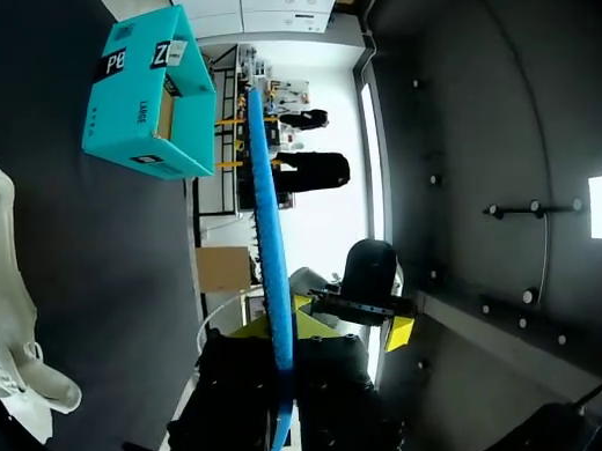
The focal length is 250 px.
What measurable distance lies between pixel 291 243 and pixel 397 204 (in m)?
1.545

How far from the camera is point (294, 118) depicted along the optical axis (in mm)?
2502

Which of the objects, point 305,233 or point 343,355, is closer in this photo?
point 343,355

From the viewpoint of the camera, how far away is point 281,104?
3.185 metres

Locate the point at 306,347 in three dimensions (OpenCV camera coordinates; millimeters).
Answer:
(2, 40, 73)

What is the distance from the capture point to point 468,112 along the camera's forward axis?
210.6 cm

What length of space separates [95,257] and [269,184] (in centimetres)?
42.8

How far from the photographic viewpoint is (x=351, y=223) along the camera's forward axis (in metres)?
3.398

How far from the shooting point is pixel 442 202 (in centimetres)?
283.6

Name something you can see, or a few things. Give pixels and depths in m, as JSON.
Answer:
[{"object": "insole", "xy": [269, 249], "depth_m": 0.066}]

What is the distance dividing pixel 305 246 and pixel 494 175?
2.519 metres

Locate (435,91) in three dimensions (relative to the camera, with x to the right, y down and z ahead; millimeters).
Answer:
(1851, -1778, 2576)

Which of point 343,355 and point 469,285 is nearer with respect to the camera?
point 343,355

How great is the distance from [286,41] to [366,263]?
11.171ft

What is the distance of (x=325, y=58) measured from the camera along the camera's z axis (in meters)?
3.056

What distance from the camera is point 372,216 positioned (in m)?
3.357

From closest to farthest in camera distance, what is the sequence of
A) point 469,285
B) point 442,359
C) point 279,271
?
1. point 279,271
2. point 469,285
3. point 442,359

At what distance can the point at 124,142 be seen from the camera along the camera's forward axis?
0.927 feet
